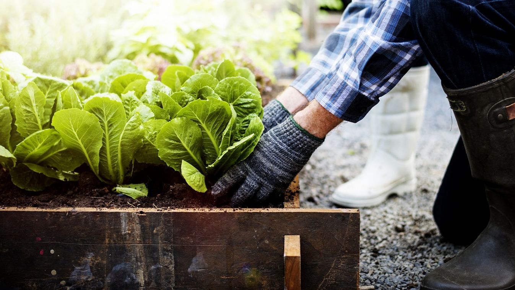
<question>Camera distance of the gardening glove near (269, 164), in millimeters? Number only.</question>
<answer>1356</answer>
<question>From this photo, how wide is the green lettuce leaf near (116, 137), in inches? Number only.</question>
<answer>3.2</answer>
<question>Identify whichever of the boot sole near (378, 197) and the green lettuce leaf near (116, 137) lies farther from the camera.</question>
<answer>boot sole</answer>
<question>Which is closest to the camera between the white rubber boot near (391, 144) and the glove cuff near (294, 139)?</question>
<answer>glove cuff</answer>
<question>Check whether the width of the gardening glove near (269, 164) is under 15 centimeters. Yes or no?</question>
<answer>Yes.</answer>
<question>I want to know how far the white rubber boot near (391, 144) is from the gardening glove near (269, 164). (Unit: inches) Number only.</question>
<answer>30.8</answer>
